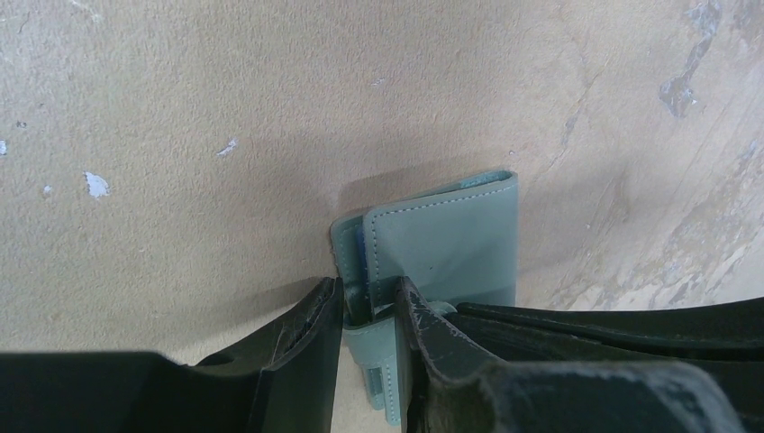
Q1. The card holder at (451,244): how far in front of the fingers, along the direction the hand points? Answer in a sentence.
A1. Projected onto the approach axis, the distance from the fingertips to the card holder at (451,244) comes to 16 millimetres.

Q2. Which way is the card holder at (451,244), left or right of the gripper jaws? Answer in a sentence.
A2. Relative to the gripper, the card holder at (451,244) is on the right.

